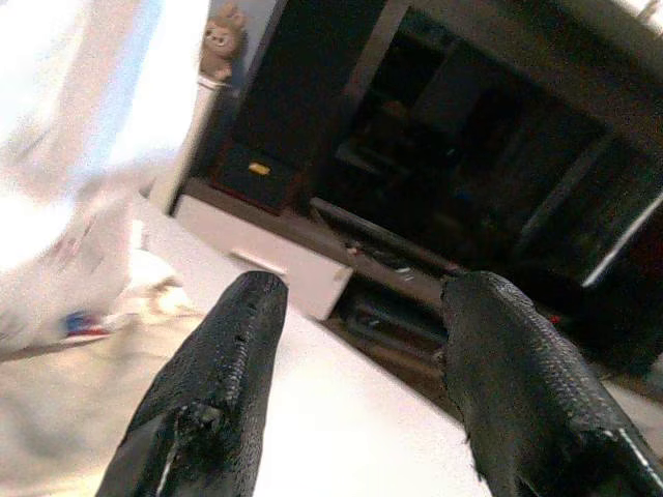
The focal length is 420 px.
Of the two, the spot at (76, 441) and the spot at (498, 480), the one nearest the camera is the spot at (498, 480).
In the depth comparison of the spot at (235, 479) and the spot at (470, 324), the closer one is the spot at (235, 479).
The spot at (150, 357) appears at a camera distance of 33 cm.
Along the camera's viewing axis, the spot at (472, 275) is 9 cm out.
